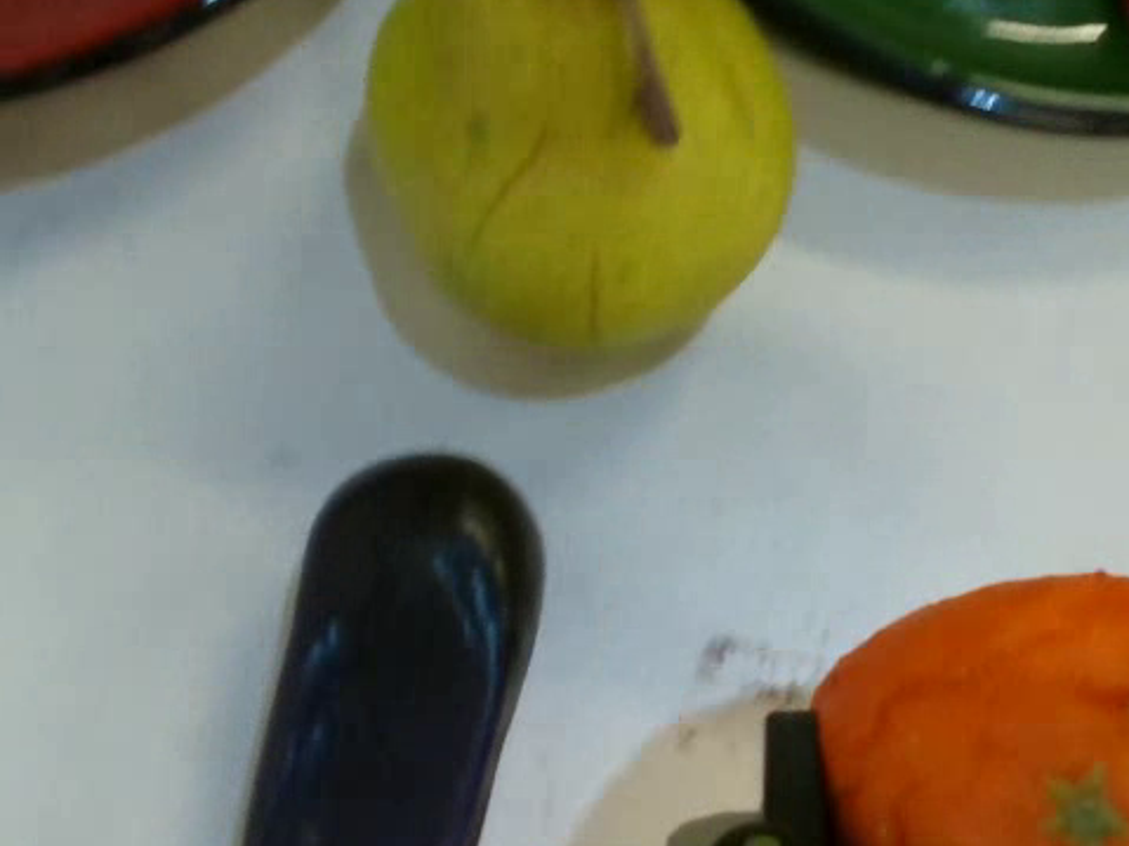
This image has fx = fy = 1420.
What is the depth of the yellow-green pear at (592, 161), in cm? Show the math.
Actual span ≈ 7.2 cm
Endpoints: (373, 161), (793, 161)
Apparent span = 793 - 373 = 420 px
Depth = focal length × actual span / apparent span = 1420 × 7.2 / 420 = 24.3 cm
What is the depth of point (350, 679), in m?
0.239
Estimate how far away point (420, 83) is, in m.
0.233
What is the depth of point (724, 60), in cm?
23.7
